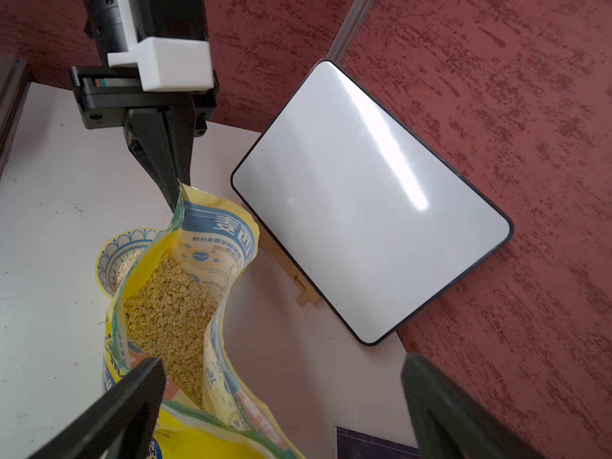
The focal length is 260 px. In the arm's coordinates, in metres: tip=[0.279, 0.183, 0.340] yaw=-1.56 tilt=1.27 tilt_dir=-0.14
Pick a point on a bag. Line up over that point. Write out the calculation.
Bag: pixel (194, 235)
Going straight down, the gripper lands at: (160, 455)
Error right in the image ≈ -0.042 m, ignoring height (the point only appears right of the landing spot because of the viewpoint)
Error up in the image ≈ 0.121 m
Image right, in the arm's axes = (cos(yaw), sin(yaw)) = (cos(-1.56), sin(-1.56)) = (0.011, -1.000)
Image up, in the arm's axes = (-sin(yaw), cos(yaw)) = (1.000, 0.011)
Move = error right × image right + error up × image up = -0.042 × (0.011, -1.000) + 0.121 × (1.000, 0.011) = (0.121, 0.043) m
Target = tip + move = (0.279, 0.183) + (0.121, 0.043) = (0.400, 0.226) m
Distance to move = √(0.121² + 0.043²) = 0.128 m
Lined up before the move (within 0.02 m)? 0.128 ≥ 0.02, so no
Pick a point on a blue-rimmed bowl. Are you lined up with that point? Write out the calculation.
Blue-rimmed bowl: pixel (130, 243)
Going straight down, the gripper lands at: (160, 455)
Error right in the image ≈ -0.125 m
Error up in the image ≈ 0.231 m
Image right, in the arm's axes = (cos(yaw), sin(yaw)) = (cos(-1.56), sin(-1.56)) = (0.011, -1.000)
Image up, in the arm's axes = (-sin(yaw), cos(yaw)) = (1.000, 0.011)
Move = error right × image right + error up × image up = -0.125 × (0.011, -1.000) + 0.231 × (1.000, 0.011) = (0.230, 0.128) m
Target = tip + move = (0.279, 0.183) + (0.230, 0.128) = (0.509, 0.311) m
Distance to move = √(0.230² + 0.128²) = 0.263 m
Lined up (within 0.02 m)? 0.263 ≥ 0.02, so no
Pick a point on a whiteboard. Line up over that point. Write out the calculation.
Whiteboard: pixel (382, 225)
Going straight down, the gripper lands at: (160, 455)
Error right in the image ≈ 0.251 m
Error up in the image ≈ 0.281 m
Image right, in the arm's axes = (cos(yaw), sin(yaw)) = (cos(-1.56), sin(-1.56)) = (0.011, -1.000)
Image up, in the arm's axes = (-sin(yaw), cos(yaw)) = (1.000, 0.011)
Move = error right × image right + error up × image up = 0.251 × (0.011, -1.000) + 0.281 × (1.000, 0.011) = (0.284, -0.248) m
Target = tip + move = (0.279, 0.183) + (0.284, -0.248) = (0.563, -0.065) m
Distance to move = √(0.284² + (-0.248)²) = 0.377 m
Lined up before the move (within 0.02 m)? 0.377 ≥ 0.02, so no
